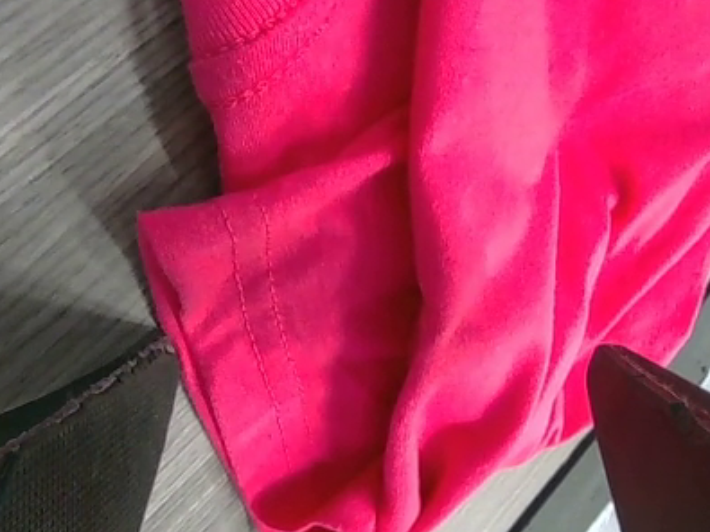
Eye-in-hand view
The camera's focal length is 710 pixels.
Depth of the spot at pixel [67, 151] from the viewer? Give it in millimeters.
119mm.
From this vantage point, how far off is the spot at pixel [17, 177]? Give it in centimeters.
11.5cm.
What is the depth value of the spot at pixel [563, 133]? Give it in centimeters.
18.5cm.
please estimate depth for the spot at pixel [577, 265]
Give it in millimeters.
191mm.
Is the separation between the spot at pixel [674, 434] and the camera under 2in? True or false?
False.
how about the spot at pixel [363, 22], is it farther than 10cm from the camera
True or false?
True.
